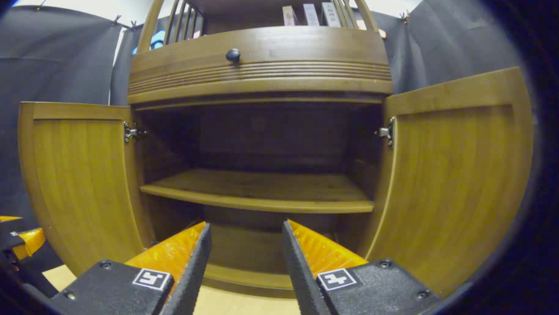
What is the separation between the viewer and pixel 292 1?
0.643 metres

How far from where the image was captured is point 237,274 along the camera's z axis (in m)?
0.427

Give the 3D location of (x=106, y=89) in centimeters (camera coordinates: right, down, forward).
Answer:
(-104.8, -47.8, 79.4)

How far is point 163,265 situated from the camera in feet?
0.238

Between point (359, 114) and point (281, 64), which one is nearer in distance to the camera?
point (281, 64)

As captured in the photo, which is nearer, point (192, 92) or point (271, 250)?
point (192, 92)

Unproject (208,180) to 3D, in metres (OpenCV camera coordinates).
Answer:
(-0.186, 0.071, 0.493)

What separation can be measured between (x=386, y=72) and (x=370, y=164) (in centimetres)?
21.2

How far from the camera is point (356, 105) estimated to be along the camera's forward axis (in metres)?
0.359

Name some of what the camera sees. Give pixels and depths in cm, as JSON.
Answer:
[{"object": "dark knob", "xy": [233, 54], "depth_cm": 30.9}, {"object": "brown wooden shoe cabinet", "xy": [260, 67], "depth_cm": 32.2}]

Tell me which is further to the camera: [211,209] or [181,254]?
[211,209]

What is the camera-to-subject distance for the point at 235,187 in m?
0.450

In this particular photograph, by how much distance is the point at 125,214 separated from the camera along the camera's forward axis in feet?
1.126

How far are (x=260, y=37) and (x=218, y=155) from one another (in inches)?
17.73

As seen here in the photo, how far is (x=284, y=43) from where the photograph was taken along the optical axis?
0.315 metres

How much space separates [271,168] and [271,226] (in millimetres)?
242

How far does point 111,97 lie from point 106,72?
0.644 ft

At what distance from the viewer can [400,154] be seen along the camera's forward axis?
0.274 m
